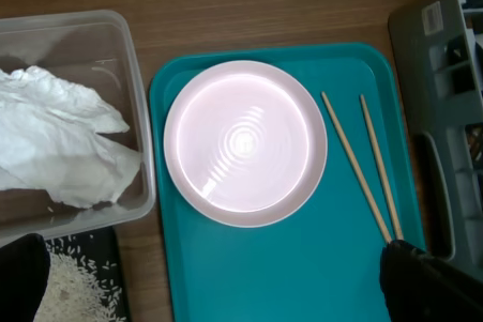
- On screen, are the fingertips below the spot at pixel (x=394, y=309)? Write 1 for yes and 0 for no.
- 0.
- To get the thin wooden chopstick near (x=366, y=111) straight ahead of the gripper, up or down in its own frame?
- Down.
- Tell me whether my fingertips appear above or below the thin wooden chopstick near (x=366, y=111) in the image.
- Below.
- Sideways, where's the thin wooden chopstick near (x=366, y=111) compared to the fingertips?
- 19.1 cm to the right.
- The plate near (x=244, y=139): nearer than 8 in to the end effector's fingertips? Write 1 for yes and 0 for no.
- 0
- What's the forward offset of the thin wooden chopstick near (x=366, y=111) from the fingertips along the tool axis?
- 33.5 cm.
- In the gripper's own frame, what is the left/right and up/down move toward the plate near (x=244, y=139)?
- 3.3 cm to the right, 11.5 cm down.
